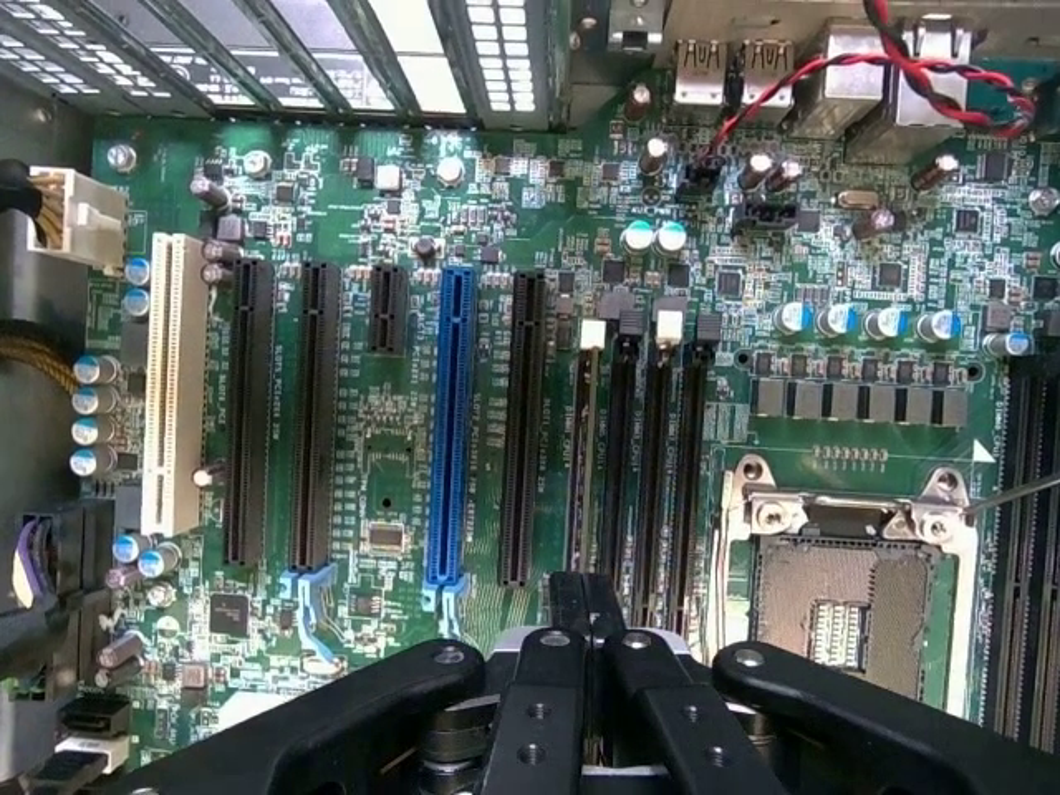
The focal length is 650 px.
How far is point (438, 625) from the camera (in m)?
0.196
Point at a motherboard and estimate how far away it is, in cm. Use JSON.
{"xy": [399, 481], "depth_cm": 19.6}
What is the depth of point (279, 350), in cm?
19.6
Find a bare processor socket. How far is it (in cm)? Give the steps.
Position in the image: (845, 605)
Endpoints: (713, 567), (975, 592)
Span in the image = √((975 − 713)² + (592 − 567)²) = 263 px
Actual span ≈ 7.7 cm
Distance from the camera = focal length × actual span / span in the image = 650 × 7.7 / 263 = 19.0 cm
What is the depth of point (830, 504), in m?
0.188
